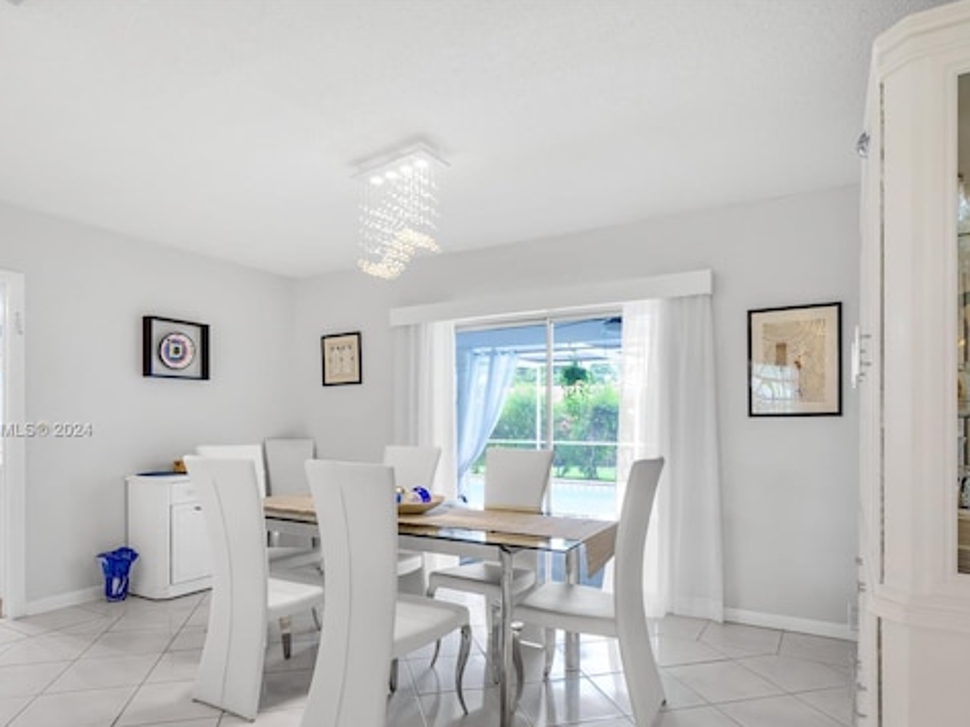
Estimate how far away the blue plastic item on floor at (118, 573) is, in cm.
393.2
